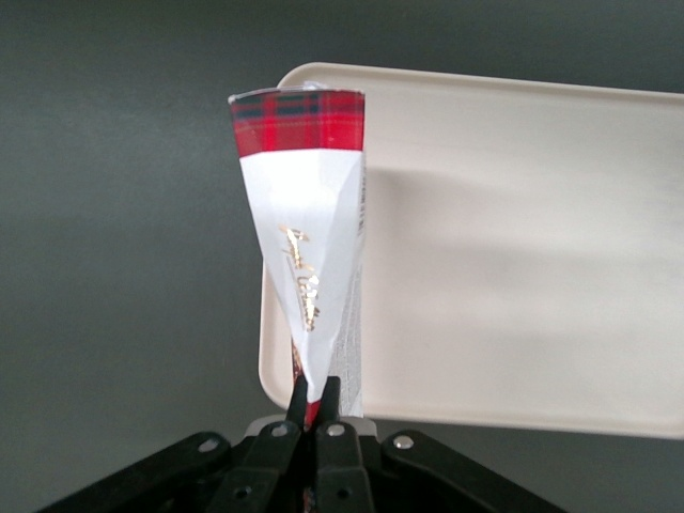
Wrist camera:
**i need the depth for the surface at (269, 41)**
It's roughly 29.6 centimeters from the lens.

**What is the depth value of the surface at (72, 366)?**
The depth is 34.0 centimeters.

**how far between the surface at (269, 41) and the tray at (513, 246)**
23.6 centimeters or so.

